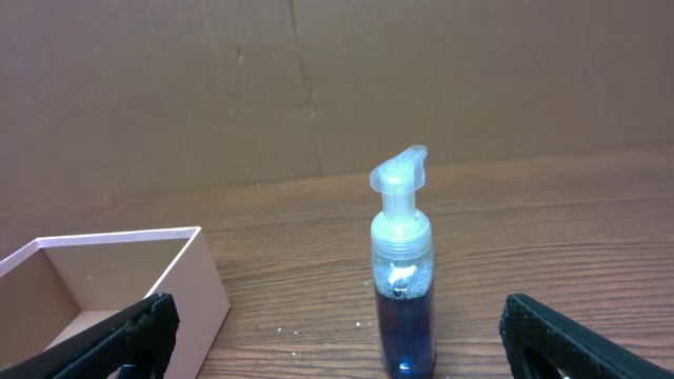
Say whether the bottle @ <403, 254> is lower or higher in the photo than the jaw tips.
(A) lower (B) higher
(B) higher

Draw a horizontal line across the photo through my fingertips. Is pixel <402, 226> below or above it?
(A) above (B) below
(A) above

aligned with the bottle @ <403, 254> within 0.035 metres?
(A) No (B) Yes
(A) No

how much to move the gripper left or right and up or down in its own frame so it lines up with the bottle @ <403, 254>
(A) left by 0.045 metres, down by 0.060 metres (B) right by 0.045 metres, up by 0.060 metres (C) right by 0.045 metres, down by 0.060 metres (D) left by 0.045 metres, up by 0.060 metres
(C) right by 0.045 metres, down by 0.060 metres

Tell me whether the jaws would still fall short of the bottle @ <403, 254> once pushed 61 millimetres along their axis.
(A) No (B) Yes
(B) Yes

